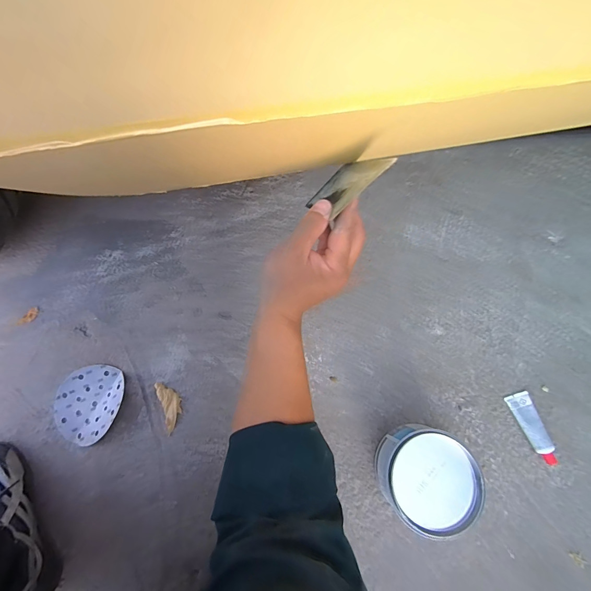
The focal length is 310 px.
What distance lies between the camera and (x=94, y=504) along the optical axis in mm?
562

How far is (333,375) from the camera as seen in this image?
0.617 metres

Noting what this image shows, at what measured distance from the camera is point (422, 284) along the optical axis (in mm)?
664

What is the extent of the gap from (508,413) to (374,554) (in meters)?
0.355

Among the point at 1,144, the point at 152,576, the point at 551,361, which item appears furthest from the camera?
the point at 551,361

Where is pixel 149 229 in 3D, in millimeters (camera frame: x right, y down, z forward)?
(-327, -147, 695)

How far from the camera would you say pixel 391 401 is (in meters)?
0.605

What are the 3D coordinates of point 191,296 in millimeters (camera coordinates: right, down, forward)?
(-220, 2, 656)

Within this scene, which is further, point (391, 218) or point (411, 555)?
point (391, 218)

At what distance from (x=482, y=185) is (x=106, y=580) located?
1.087 m

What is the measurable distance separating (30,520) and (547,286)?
1.059 metres

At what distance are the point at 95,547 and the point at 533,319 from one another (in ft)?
3.063

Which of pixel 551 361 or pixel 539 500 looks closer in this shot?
pixel 539 500

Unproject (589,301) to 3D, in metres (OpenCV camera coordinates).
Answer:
(0.616, 0.013, 0.652)

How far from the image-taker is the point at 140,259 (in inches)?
26.62

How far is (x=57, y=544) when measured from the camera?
1.784 ft

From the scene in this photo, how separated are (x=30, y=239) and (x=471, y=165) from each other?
1.021 m

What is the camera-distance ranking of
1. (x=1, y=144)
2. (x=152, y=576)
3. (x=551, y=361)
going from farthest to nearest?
(x=551, y=361), (x=152, y=576), (x=1, y=144)

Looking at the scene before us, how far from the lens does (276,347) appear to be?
30.8 cm

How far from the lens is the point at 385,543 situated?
545mm

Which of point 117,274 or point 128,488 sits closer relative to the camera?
point 128,488

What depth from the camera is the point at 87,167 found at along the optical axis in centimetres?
28.3

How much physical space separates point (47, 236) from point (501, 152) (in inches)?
42.23
